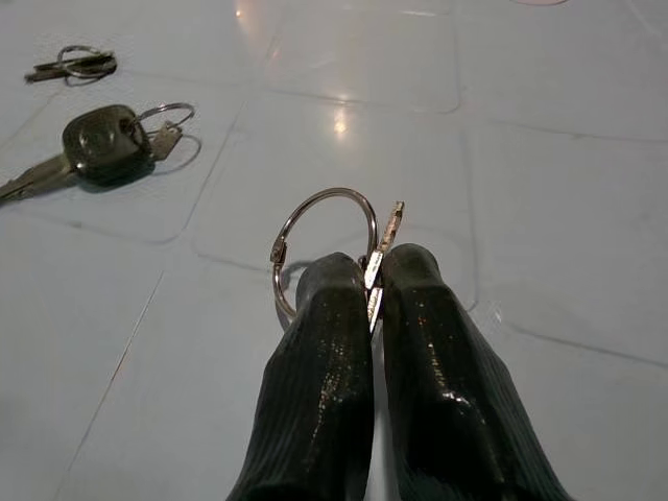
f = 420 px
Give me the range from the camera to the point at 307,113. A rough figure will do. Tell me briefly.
About 21 centimeters.
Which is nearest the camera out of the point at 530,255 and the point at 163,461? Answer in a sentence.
The point at 163,461 sits closer.
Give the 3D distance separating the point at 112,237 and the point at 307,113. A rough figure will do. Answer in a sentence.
I'd say 11 centimeters.
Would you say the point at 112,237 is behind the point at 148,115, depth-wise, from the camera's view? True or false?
false
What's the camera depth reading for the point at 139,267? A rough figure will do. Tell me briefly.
About 15 centimeters.
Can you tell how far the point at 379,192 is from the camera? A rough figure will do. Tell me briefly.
Around 17 centimeters.
